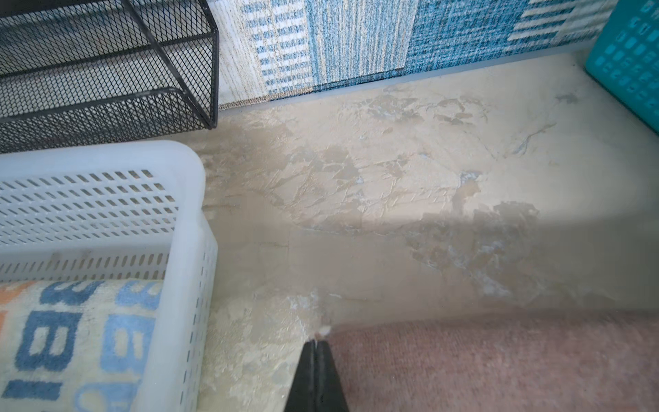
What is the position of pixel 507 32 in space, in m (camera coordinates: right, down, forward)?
(0.256, -0.208, 0.308)

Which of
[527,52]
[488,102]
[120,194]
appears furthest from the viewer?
[527,52]

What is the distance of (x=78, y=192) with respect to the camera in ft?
0.607

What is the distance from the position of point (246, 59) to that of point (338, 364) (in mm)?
318

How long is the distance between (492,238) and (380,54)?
0.247m

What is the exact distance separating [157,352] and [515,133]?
1.167 feet

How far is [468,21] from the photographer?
0.289m

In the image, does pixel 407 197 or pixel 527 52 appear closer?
pixel 407 197

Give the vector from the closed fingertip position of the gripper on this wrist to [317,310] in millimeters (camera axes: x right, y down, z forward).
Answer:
(1, 41, 109)

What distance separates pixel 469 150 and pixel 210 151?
30.3cm

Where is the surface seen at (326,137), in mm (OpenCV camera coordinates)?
(12, -69, 279)

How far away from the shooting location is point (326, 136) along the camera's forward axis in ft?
0.918

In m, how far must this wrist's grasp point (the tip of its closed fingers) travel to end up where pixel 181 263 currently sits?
0.078

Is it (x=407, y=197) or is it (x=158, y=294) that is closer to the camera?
(x=158, y=294)

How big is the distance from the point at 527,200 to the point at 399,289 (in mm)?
152

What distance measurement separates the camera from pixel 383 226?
228 millimetres

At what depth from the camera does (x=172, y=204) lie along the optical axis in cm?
19.5

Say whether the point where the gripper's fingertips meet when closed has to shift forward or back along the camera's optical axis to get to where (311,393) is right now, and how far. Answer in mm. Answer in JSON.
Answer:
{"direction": "back", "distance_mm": 30}

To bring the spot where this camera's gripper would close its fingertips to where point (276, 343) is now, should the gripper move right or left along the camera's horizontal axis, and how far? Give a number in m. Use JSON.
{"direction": "left", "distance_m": 0.034}

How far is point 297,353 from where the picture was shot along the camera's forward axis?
0.192 m

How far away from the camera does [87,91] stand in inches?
10.91

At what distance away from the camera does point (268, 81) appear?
0.317 meters

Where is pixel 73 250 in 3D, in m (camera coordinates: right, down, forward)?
(-0.254, 0.051, 0.242)

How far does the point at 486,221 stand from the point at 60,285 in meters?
0.365

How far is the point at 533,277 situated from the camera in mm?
196

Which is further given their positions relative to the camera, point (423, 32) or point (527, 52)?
point (527, 52)

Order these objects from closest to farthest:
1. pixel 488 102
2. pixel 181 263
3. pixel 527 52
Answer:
1. pixel 181 263
2. pixel 488 102
3. pixel 527 52
